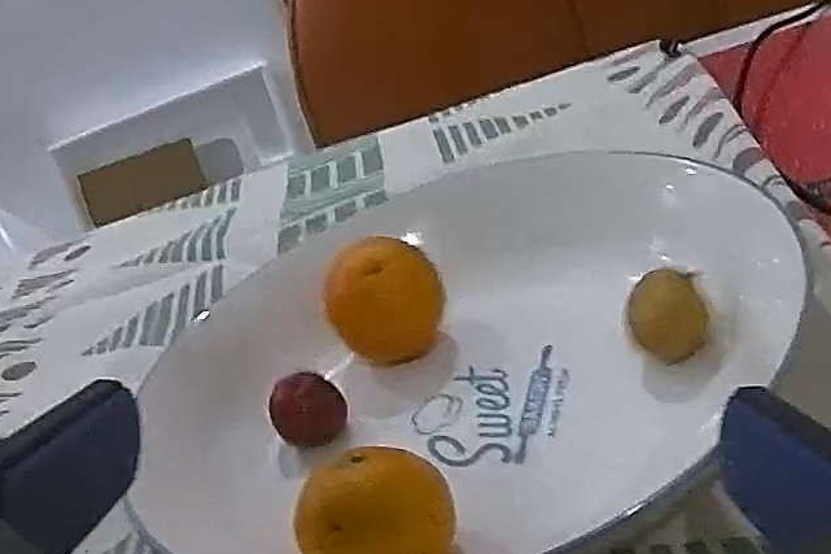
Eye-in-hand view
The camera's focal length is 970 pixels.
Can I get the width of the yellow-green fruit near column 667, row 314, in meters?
0.023 m

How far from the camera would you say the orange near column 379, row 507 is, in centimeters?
21.8 cm

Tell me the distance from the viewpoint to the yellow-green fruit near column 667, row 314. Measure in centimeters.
26.3 cm

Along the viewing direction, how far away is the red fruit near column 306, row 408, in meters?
0.292 m

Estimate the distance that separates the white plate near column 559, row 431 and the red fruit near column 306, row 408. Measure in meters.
0.079 m

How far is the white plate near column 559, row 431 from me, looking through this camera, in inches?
10.5 in

